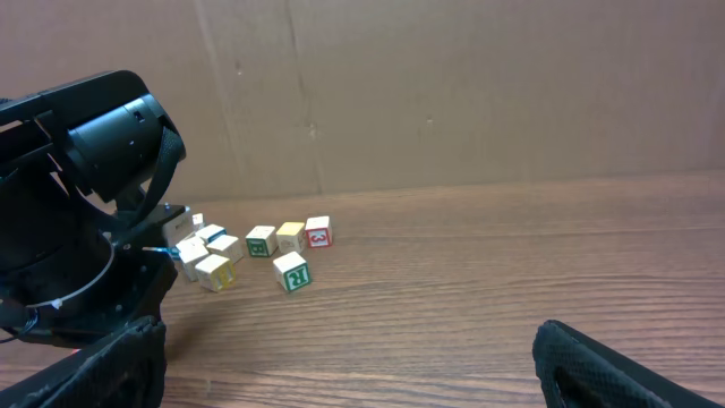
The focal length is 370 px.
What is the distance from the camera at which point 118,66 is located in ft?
1.982

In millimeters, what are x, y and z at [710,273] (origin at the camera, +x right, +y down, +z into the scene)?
(343, 70, 356)

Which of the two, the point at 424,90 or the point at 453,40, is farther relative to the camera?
the point at 424,90

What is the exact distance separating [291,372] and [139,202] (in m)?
0.186

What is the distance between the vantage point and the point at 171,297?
42.9 cm

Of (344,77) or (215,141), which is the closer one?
(344,77)

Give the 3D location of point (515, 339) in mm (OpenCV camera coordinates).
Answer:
(135, 118, 314)

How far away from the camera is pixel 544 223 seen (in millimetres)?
472

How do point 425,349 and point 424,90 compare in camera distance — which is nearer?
point 425,349

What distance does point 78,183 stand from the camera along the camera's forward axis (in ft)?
0.715

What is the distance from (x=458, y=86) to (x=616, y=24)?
215mm

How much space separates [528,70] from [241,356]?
0.513m

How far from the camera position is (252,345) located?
13.57 inches

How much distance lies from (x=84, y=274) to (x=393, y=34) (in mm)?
467

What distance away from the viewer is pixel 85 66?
0.611m

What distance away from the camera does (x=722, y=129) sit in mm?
517

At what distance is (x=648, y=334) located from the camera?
0.301 meters
